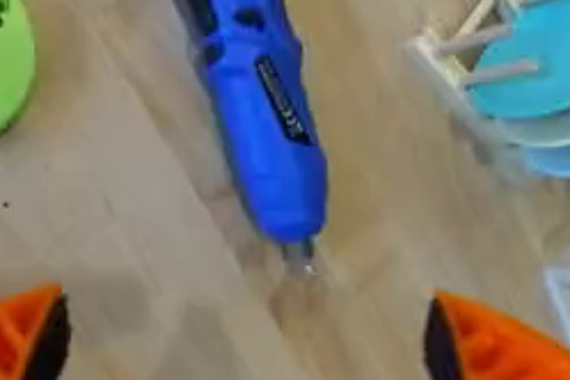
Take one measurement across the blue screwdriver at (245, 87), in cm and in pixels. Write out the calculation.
Real size ≈ 4.9 cm
Opposite edges: (212, 98), (301, 69)
Apparent size = √((301 − 212)² + (98 − 69)²) = 94 px
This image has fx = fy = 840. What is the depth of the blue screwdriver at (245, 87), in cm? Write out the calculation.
Distance = focal length × real size / apparent size = 840 × 4.9 / 94 = 43.8 cm
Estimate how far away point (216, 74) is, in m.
0.430
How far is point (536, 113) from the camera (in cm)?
46.1
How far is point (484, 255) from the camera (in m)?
0.547
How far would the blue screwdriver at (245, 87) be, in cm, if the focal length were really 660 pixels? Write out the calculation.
Distance = focal length × real size / apparent size = 660 × 4.9 / 94 = 34.4 cm
